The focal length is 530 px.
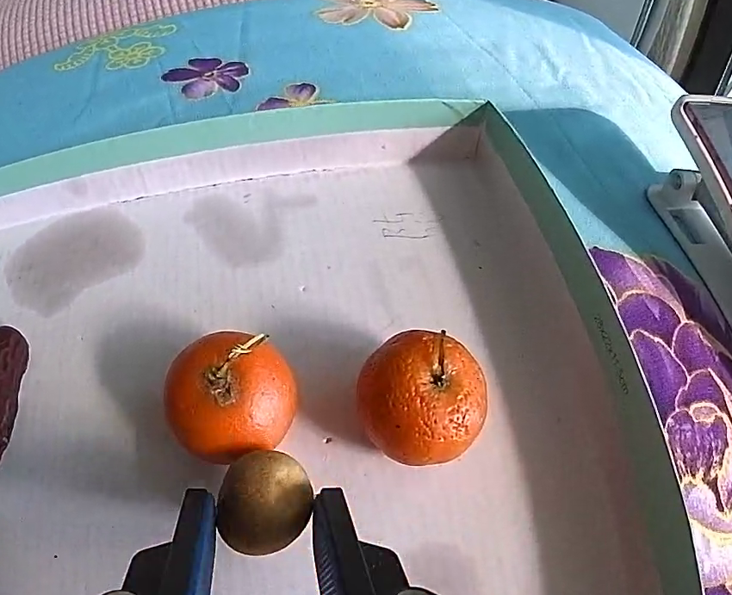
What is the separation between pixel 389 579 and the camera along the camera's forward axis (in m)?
0.084

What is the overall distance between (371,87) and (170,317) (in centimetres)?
16.2

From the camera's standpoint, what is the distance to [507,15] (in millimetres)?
332

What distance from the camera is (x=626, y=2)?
45.7 cm

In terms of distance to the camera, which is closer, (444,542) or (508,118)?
(444,542)

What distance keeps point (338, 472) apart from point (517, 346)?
0.239 ft

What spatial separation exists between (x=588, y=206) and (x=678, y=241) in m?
0.048

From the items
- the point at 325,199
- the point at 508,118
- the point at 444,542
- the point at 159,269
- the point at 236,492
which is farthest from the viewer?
the point at 508,118

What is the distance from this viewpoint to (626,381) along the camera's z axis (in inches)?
5.60

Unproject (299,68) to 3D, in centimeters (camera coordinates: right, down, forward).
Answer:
(-3.1, -12.5, 26.7)

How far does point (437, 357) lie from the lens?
13.3 centimetres

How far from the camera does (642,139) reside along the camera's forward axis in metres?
0.256

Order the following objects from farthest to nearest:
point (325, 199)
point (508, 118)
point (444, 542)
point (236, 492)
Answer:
point (508, 118) > point (325, 199) > point (444, 542) > point (236, 492)

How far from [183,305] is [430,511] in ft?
0.341

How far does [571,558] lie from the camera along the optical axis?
0.131 metres

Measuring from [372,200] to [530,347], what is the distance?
82 mm

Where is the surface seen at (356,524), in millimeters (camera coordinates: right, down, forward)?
(-1, 61, 133)

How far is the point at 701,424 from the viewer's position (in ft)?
0.512

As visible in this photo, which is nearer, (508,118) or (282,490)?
(282,490)

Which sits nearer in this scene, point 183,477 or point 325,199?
point 183,477

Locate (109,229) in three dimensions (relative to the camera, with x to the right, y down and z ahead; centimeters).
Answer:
(-10.0, -2.9, 19.0)

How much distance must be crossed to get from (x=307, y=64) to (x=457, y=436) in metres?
0.222

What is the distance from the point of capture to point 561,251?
6.82 inches
